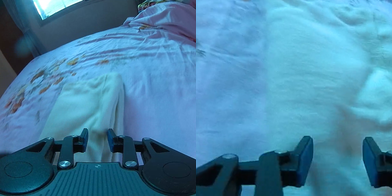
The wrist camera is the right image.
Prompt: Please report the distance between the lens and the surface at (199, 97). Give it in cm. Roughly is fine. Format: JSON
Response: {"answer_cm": 20}

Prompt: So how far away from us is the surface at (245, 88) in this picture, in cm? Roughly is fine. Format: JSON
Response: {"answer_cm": 22}

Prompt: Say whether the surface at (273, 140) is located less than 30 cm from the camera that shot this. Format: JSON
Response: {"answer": true}

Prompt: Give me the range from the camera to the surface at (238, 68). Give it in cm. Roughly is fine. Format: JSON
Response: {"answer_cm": 24}

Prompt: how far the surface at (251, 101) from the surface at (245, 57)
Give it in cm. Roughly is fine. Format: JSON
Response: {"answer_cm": 6}

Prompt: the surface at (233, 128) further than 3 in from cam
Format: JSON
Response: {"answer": true}

